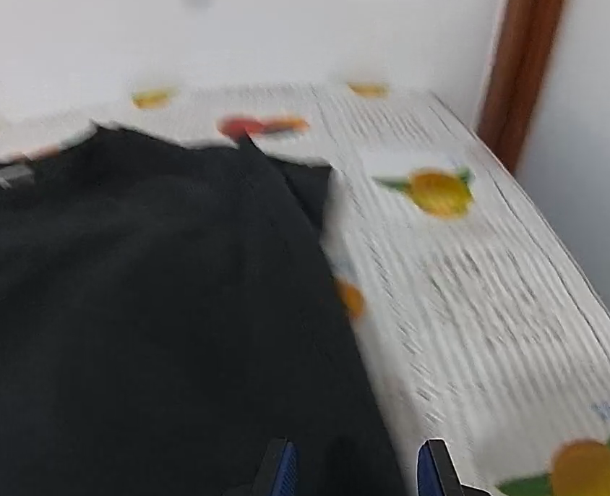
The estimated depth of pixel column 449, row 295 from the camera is 24.7 cm.
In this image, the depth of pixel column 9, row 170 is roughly 34.9 cm.
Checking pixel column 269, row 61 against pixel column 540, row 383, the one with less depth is pixel column 540, row 383.
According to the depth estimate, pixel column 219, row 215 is 27.3 cm from the camera.
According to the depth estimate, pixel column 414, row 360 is 21.0 cm from the camera.
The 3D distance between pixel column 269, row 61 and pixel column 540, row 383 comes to 44.8 cm.
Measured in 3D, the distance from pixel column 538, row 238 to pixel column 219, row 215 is 22.1 cm.
